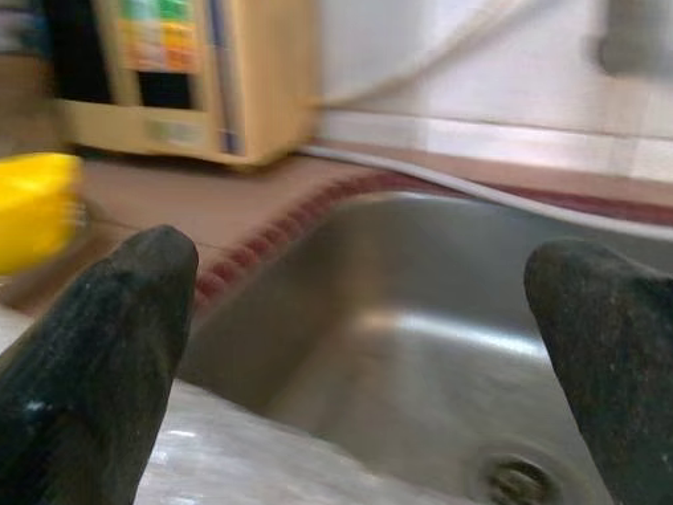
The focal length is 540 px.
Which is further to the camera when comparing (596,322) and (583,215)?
(583,215)

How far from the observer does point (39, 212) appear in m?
0.308

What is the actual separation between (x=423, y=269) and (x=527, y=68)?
20.9 centimetres

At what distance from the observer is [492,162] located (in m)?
0.528

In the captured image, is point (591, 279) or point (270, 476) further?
point (270, 476)

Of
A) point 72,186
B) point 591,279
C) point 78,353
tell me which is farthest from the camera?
point 72,186

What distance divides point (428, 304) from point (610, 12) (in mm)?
286

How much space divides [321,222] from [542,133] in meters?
0.232

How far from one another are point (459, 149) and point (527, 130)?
0.069m

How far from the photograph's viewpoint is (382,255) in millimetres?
501

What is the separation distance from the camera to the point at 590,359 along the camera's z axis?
8.2cm

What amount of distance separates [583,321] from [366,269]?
16.46 inches

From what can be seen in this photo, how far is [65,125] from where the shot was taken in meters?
0.517

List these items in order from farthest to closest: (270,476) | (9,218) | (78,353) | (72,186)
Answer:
(72,186), (9,218), (270,476), (78,353)

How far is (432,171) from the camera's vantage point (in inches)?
19.02

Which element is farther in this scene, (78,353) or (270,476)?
(270,476)

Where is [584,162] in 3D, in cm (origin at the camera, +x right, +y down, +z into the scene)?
(23.3, -8.5, 49.7)

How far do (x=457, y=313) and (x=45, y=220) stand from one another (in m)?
0.361

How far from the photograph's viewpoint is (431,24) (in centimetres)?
50.3

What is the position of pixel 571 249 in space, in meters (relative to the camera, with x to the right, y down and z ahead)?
(0.040, -0.001, 0.092)

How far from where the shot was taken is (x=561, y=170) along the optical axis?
1.659 ft

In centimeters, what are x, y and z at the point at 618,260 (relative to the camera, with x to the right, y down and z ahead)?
(4.4, 0.1, 8.3)

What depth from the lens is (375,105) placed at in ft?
1.831
